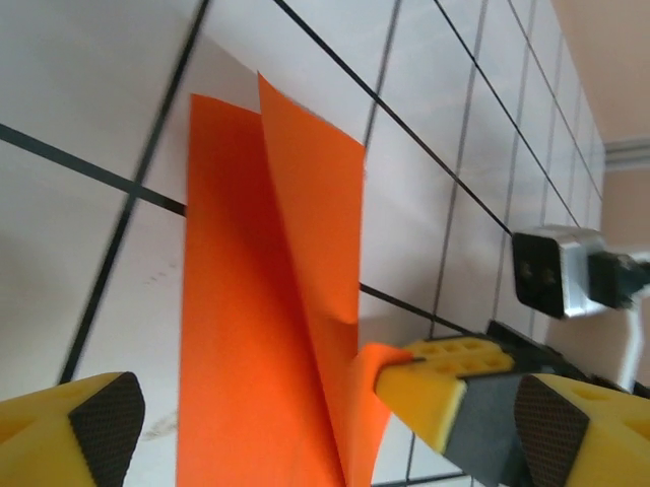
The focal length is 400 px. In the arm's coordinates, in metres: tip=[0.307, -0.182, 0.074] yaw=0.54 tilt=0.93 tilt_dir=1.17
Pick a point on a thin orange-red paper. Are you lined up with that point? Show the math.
Thin orange-red paper: at (280, 408)
Going straight down, the gripper lands at: (188, 348)
Offset right in the image: about 0.042 m
Offset up in the image: about -0.032 m
Image right, in the arm's axes = (cos(yaw), sin(yaw)) = (cos(0.54), sin(0.54)) = (0.858, 0.514)
Image up, in the arm's axes = (-sin(yaw), cos(yaw)) = (-0.514, 0.858)
Move = offset right * image right + offset up * image up = 0.042 * (0.858, 0.514) + (-0.032) * (-0.514, 0.858) = (0.052, -0.006) m
Target = tip + move = (0.307, -0.182) + (0.052, -0.006) = (0.359, -0.188) m
Distance to move = sqrt(0.052^2 + (-0.006)^2) = 0.052 m
Lined up (within 0.02 m)? 0.052 >= 0.02, so no
